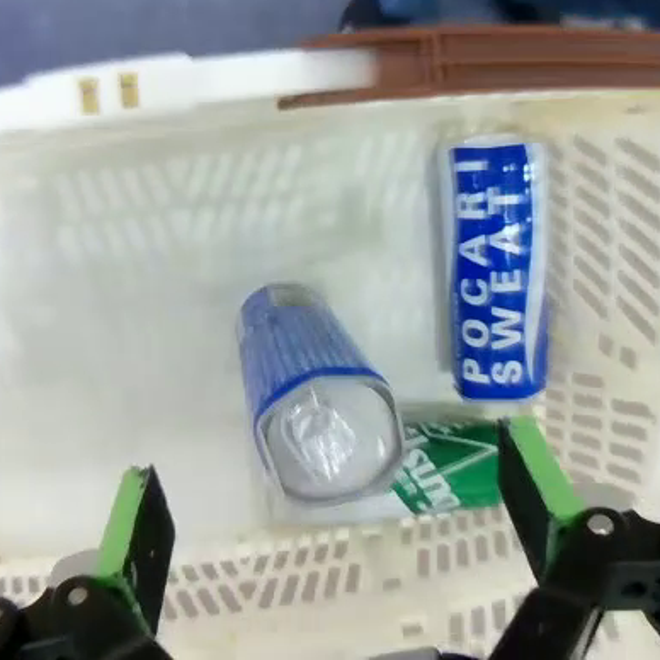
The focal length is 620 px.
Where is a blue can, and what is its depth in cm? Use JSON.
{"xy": [495, 196], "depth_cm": 27.6}
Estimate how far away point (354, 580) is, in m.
0.29
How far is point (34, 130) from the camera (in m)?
0.11
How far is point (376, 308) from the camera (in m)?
0.33
